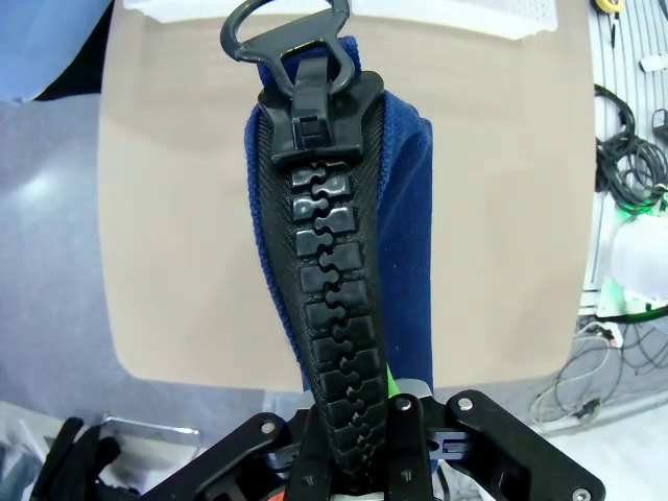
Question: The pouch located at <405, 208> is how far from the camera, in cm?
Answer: 12.7 cm

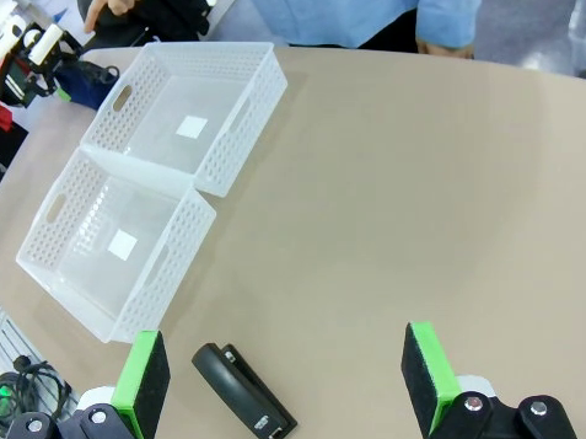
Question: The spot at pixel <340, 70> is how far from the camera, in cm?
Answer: 58.3 cm

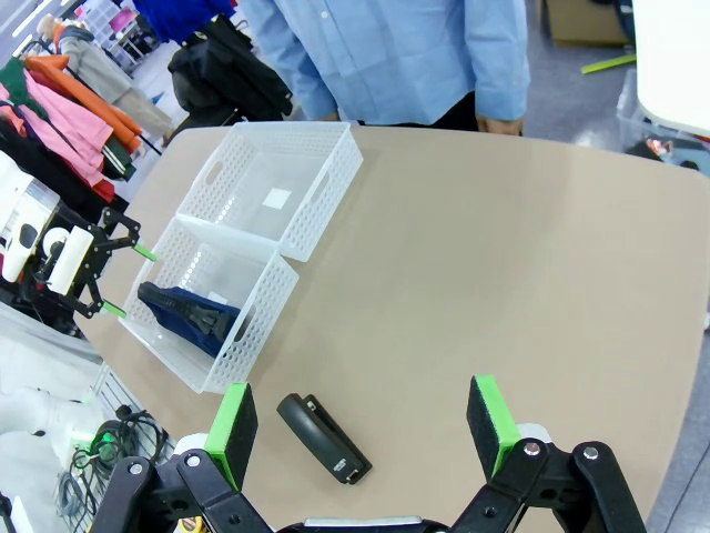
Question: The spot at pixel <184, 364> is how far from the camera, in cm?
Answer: 55.2 cm

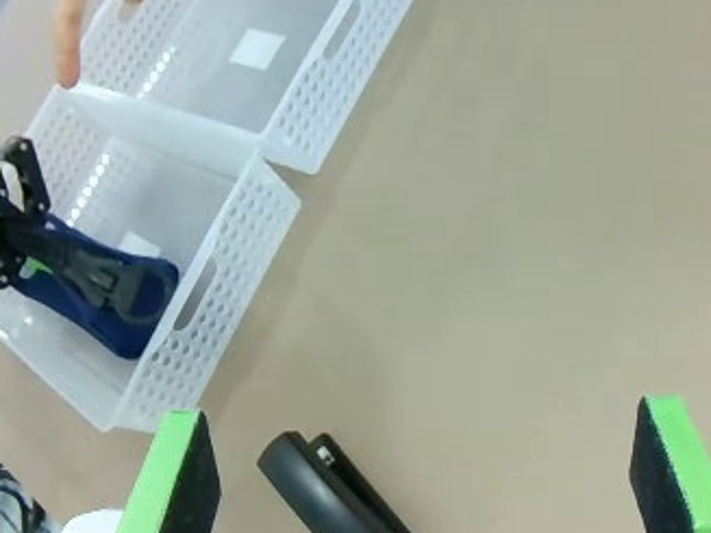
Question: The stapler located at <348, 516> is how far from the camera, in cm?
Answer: 41.5 cm

